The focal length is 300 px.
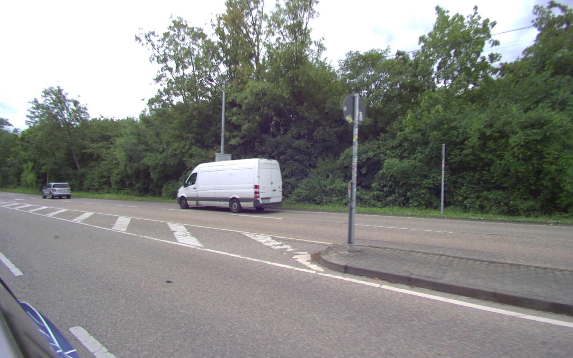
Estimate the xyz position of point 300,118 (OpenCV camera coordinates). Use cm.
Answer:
(121, -380, 1973)

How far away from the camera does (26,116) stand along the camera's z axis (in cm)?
3752

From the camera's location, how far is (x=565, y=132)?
10.1 meters

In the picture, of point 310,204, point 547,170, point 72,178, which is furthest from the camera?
point 72,178

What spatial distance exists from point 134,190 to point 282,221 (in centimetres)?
2493

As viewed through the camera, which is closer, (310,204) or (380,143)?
(380,143)

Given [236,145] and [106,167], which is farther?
[106,167]

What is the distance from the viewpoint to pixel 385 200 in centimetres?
1478

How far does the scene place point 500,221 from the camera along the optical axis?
33.2 feet

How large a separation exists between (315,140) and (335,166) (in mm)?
4095

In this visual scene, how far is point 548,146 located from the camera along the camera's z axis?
1002 centimetres

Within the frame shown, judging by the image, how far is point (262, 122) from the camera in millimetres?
20321

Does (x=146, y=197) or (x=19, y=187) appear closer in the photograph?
(x=146, y=197)

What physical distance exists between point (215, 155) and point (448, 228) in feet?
50.2

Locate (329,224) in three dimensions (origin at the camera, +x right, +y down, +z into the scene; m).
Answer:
(1.59, 1.53, 10.01)

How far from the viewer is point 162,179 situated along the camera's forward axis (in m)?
28.5

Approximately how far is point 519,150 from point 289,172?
28.0 ft

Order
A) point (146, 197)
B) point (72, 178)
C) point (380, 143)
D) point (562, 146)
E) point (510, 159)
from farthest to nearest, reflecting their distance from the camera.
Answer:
point (72, 178), point (146, 197), point (380, 143), point (510, 159), point (562, 146)

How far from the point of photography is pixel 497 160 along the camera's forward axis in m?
11.3

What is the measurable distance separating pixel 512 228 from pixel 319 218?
20.5 feet

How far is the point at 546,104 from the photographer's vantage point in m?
11.6

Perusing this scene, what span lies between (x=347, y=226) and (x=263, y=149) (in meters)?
10.8

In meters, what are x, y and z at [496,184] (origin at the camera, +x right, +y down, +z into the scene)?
(8.45, 0.26, 11.72)
